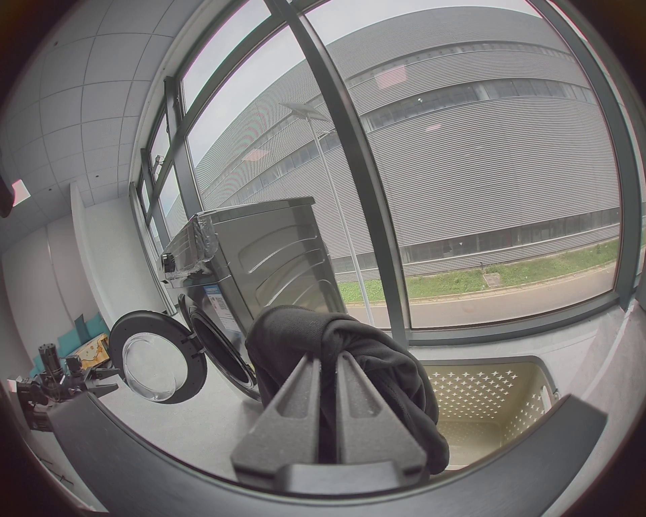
**Question:** In three-dimensional space, how far apart are the point at (310, 236) and the point at (220, 390)? Answer in mm.
**Answer:** 1129

**Question:** In three-dimensional space, how far apart are the point at (247, 123) and the point at (293, 160)? Answer in mm.
**Answer:** 470

**Question:** In three-dimensional space, how far apart are the point at (250, 262) and the point at (180, 136)? Answer in mm.
**Answer:** 1941

**Question:** depth from camera for the point at (293, 160)
Answer in mm.
**Answer:** 817

**Question:** From the camera, how far is the point at (250, 262)? Answer in mm.
**Answer:** 342

**Question:** Can you tell how far the point at (247, 123) is from the camera? Answer in mm.
**Answer:** 871

**Question:** At what distance from the camera does the point at (180, 136) appear? Answer in mm.
**Answer:** 1190

